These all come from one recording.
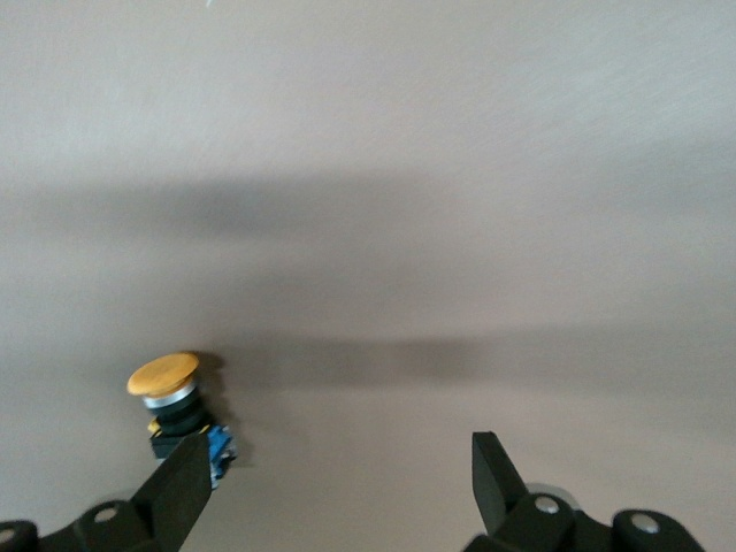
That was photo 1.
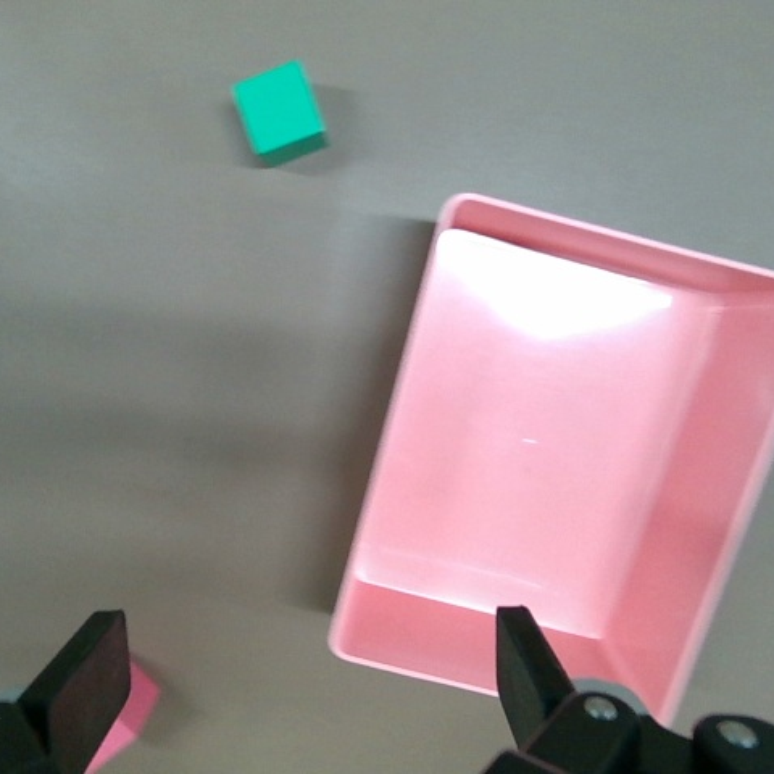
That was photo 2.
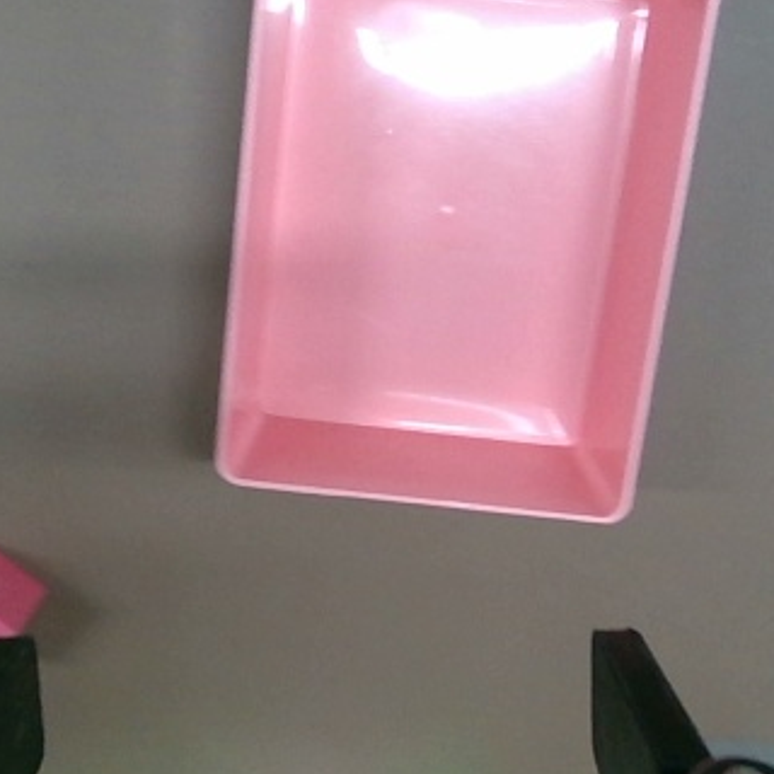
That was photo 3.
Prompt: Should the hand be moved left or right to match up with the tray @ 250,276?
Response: Left

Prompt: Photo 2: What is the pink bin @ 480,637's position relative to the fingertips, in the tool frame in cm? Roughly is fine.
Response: Right 11 centimeters, down 17 centimeters, forward 31 centimeters

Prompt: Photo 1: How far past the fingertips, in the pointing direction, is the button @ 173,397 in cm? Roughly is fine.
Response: 9 centimeters

